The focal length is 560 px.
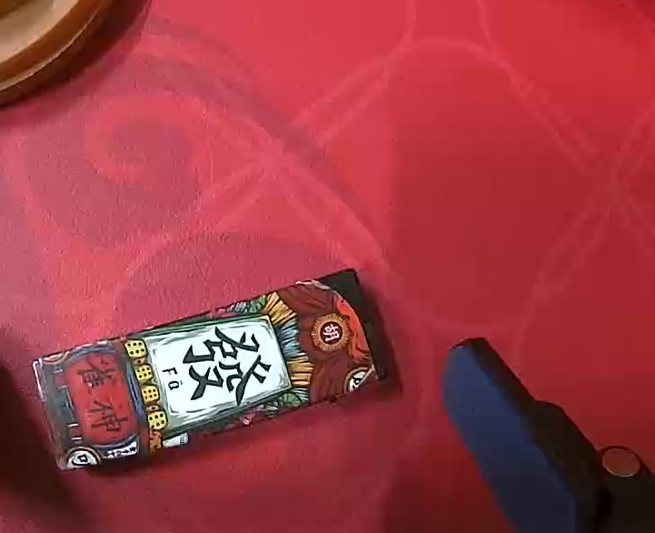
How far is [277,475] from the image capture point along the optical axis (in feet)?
0.37

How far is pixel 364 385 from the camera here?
120mm

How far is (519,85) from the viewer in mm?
142

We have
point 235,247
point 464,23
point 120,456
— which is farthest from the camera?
point 464,23

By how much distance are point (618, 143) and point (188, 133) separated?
121 millimetres

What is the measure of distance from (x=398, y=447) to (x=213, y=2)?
0.12m

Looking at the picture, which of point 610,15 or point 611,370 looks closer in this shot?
point 611,370

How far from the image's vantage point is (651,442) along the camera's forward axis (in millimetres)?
134

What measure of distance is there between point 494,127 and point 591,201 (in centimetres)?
3.5

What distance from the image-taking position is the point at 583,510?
68 mm

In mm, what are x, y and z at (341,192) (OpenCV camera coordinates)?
(3, -16, 126)

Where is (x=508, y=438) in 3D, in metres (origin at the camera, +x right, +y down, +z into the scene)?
(0.032, 0.030, 0.090)

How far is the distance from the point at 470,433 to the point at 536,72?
98 mm

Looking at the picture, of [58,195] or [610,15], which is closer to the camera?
[58,195]

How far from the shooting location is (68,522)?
0.10m

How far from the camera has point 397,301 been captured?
124mm

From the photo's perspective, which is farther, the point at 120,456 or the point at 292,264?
the point at 292,264

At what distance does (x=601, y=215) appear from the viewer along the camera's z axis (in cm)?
14.1

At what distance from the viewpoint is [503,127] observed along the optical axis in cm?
13.8

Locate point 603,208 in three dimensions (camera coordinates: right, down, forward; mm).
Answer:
(77, -13, 141)

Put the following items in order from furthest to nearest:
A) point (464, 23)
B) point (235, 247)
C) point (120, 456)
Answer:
point (464, 23)
point (235, 247)
point (120, 456)

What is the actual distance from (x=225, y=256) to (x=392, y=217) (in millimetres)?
39

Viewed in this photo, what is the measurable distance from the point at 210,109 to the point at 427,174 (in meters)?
0.05
